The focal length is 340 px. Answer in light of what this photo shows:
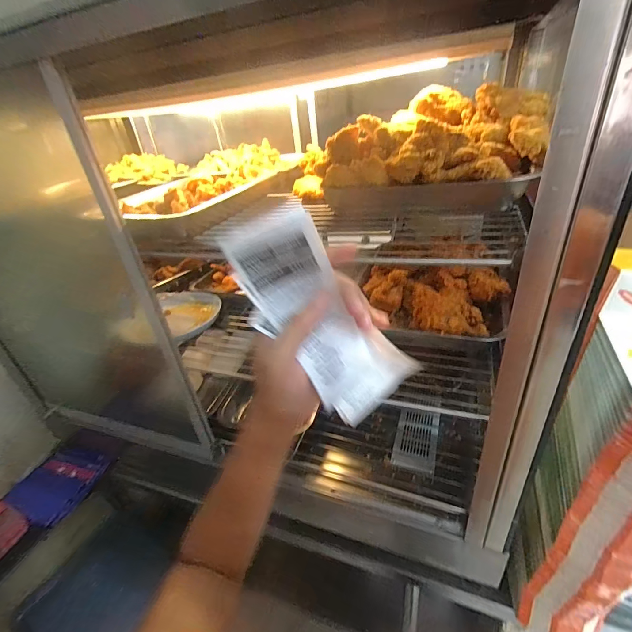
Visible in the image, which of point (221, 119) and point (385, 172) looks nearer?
point (385, 172)

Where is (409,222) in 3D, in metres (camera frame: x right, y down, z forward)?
(0.154, -0.152, 0.560)

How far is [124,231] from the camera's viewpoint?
46.9 centimetres

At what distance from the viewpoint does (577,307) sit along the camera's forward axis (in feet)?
0.97

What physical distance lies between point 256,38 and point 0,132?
0.54 meters

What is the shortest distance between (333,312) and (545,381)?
0.24 m

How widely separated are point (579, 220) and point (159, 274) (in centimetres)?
83.0

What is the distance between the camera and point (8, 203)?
812mm

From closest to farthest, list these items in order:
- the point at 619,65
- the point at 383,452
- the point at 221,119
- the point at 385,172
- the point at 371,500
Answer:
the point at 619,65, the point at 385,172, the point at 371,500, the point at 383,452, the point at 221,119

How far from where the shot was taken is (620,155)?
0.768 ft

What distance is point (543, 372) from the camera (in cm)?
33.6

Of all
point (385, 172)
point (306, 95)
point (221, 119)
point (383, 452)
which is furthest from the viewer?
point (221, 119)

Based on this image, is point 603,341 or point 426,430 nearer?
point 603,341

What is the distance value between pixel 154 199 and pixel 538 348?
25.41 inches

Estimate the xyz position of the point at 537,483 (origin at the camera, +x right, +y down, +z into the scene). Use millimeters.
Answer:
(314, 237, 484)

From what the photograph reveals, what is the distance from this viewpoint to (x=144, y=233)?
1.660 ft

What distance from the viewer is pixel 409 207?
1.796 feet

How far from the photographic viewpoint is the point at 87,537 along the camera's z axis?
949 mm

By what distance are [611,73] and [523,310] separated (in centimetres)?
18.1

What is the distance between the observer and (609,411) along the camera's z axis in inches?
12.79

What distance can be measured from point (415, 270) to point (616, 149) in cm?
45.3

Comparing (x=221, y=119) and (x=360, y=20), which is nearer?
(x=360, y=20)

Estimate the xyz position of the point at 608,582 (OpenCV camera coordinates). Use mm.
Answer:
(336, 306, 393)
